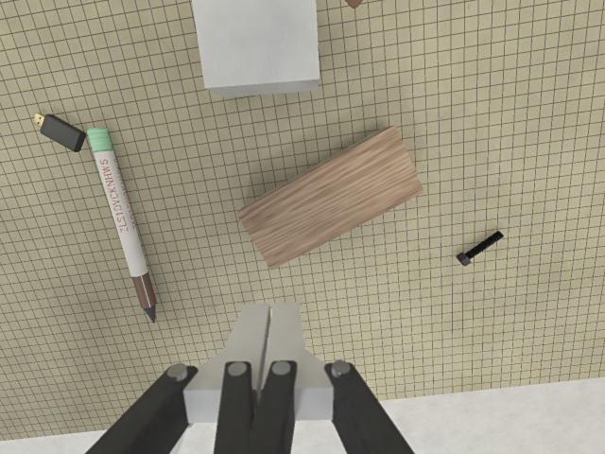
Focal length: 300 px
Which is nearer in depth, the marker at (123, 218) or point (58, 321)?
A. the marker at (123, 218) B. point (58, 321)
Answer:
A.
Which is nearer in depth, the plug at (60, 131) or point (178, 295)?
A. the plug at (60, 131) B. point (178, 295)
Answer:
A.
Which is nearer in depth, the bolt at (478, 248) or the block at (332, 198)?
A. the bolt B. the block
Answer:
B.
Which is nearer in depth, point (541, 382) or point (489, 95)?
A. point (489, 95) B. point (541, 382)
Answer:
A.
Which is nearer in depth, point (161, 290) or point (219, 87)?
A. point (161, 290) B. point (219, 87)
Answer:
B.
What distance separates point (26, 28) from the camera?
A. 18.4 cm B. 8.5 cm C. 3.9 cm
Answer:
A.
